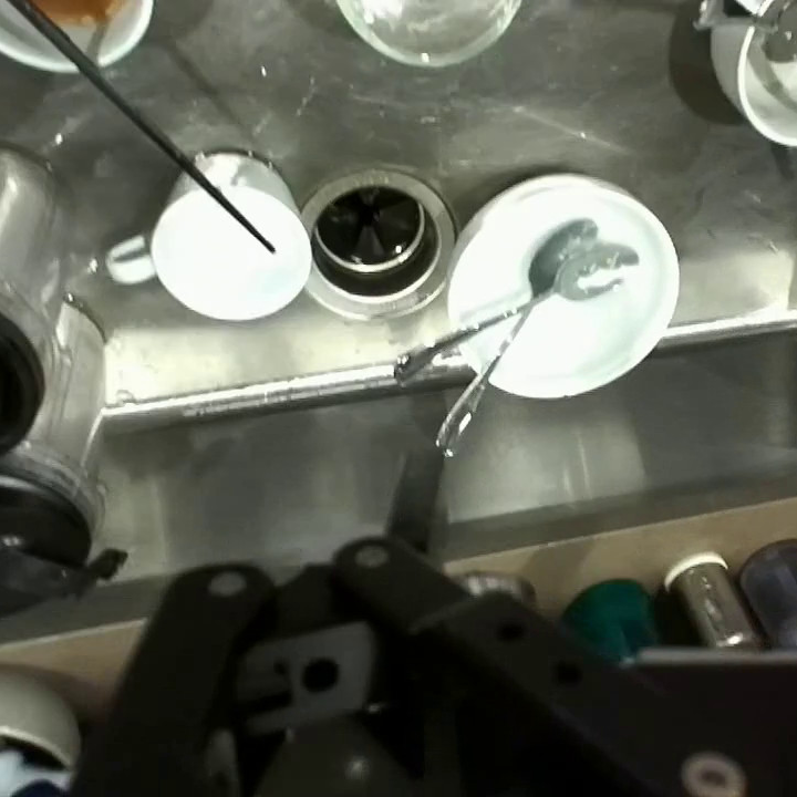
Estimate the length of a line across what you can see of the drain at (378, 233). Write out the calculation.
Real size ≈ 11.6 cm
Endpoints: (374, 169), (384, 317)
Apparent size = sqrt((384 - 374)^2 + (317 - 169)^2) = 148 px
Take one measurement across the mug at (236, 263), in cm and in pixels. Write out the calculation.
Real size ≈ 9.6 cm
Endpoints: (168, 200), (282, 306)
Apparent size = sqrt((282 - 168)^2 + (306 - 200)^2) = 156 px
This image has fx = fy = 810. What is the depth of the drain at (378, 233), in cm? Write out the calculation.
Distance from the camera = focal length * real size / apparent size = 810 * 11.6 / 148 = 63.5 cm
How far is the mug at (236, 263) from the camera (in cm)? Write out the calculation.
Distance from the camera = focal length * real size / apparent size = 810 * 9.6 / 156 = 49.8 cm
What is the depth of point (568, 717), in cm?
7.8
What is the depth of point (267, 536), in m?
0.56
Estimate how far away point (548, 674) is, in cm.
8.5
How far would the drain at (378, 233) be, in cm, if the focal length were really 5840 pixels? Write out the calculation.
Distance from the camera = focal length * real size / apparent size = 5840 * 11.6 / 148 = 457.7 cm
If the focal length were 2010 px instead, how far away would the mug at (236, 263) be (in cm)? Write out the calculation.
Distance from the camera = focal length * real size / apparent size = 2010 * 9.6 / 156 = 123.7 cm
